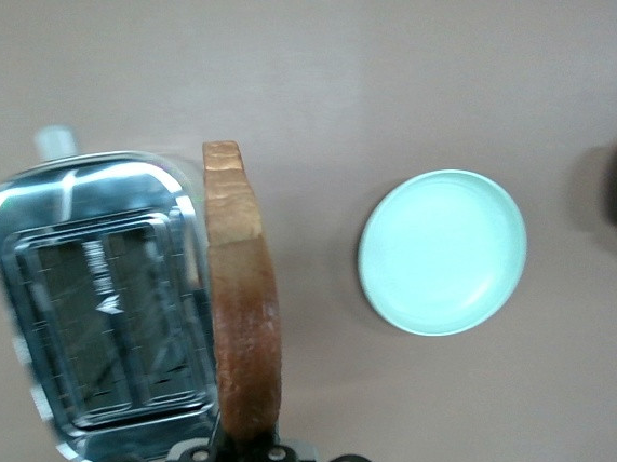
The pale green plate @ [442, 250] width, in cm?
Approx. 20.6 centimeters

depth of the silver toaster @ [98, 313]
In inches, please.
Approx. 12.4 inches

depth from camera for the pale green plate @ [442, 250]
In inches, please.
Approx. 19.9 inches

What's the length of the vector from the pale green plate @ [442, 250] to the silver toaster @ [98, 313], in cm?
Approx. 39.0 centimeters

